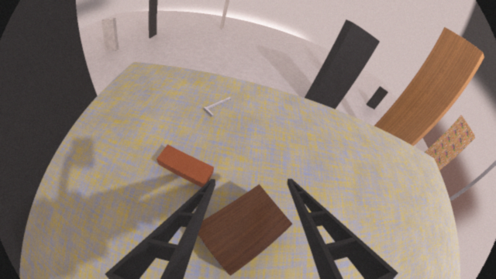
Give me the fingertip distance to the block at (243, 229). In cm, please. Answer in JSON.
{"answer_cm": 4.4}
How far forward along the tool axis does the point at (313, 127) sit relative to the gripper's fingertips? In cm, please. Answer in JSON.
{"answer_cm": 16.6}
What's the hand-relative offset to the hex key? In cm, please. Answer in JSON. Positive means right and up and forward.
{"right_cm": -5.6, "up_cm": 6.1, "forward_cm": 13.8}
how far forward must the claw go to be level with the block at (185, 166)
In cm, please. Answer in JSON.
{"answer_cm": 3.5}
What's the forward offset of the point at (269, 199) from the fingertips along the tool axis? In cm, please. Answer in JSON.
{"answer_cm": 1.4}
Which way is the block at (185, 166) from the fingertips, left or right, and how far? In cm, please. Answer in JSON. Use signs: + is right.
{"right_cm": -7.1}
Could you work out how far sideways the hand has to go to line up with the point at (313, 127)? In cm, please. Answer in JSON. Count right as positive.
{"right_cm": 11.6}
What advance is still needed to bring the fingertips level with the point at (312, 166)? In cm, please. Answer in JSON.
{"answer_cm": 9.6}
